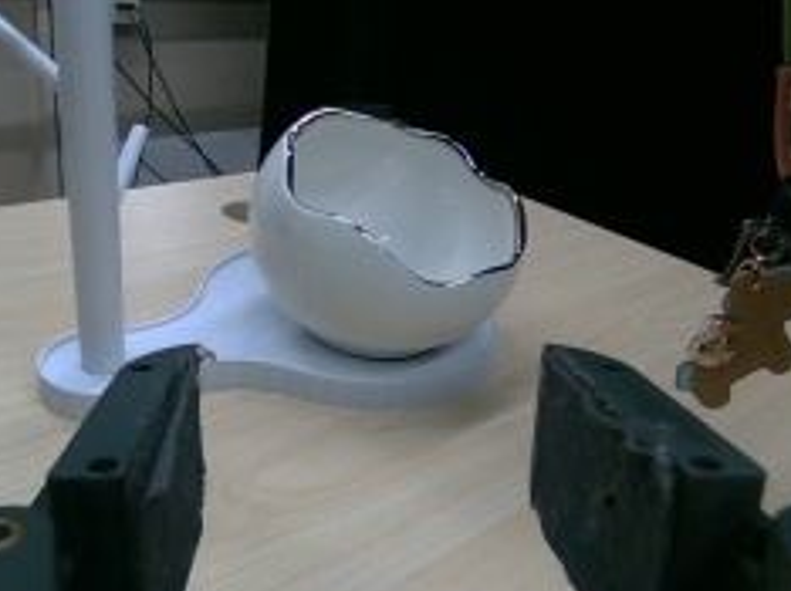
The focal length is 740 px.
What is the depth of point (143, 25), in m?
1.66
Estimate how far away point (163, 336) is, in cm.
36.1
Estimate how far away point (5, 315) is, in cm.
39.1
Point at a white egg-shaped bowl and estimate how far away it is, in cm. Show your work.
Pixel: (332, 254)
Endpoints: (252, 200), (511, 280)
Apparent span = sqrt((511 - 252)^2 + (280 - 200)^2) = 271 px
Actual span: about 12.5 cm
Depth = focal length * actual span / apparent span = 740 * 12.5 / 271 = 34.1 cm
